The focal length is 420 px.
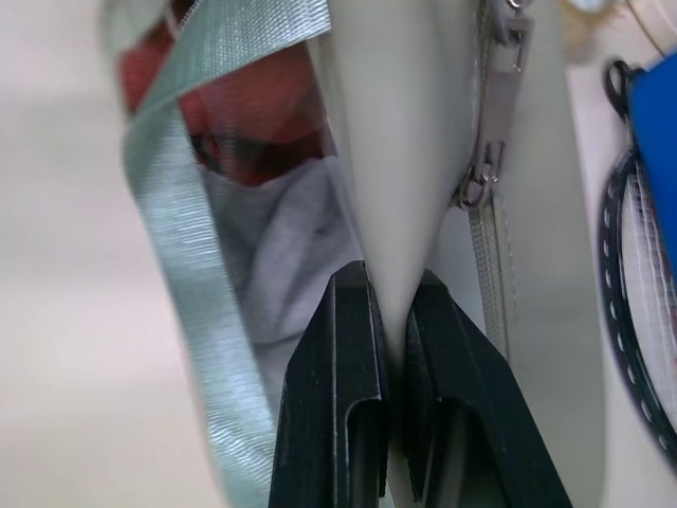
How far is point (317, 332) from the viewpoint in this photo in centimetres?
6.7

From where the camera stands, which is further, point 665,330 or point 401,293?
point 665,330

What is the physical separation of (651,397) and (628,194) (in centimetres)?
17.6

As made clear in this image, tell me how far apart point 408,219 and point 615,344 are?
1.125ft

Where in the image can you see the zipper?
[497, 102]

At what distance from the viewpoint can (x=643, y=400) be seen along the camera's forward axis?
0.33 meters

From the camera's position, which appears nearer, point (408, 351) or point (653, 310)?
point (408, 351)

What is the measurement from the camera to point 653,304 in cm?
34.7

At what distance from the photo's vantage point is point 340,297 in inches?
2.71

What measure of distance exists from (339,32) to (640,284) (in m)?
0.39

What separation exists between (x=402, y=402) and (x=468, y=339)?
1.5 centimetres

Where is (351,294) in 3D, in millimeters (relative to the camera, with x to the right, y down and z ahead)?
(3, 7, 69)

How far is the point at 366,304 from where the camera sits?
0.07 metres

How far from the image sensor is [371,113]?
0.07 m

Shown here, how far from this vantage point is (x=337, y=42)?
0.07 m

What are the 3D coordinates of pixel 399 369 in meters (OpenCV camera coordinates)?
(0.011, 0.019, 0.070)

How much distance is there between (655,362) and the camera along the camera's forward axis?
33.5cm
